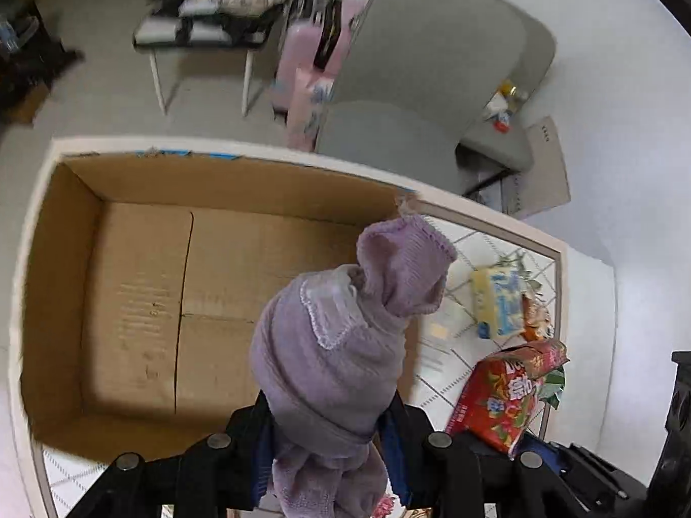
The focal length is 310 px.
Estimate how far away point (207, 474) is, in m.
0.062
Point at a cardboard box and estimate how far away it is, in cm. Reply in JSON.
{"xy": [156, 264], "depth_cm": 30.3}
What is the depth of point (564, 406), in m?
0.477
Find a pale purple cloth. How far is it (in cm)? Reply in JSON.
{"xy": [327, 349], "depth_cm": 8.8}
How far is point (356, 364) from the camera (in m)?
0.088
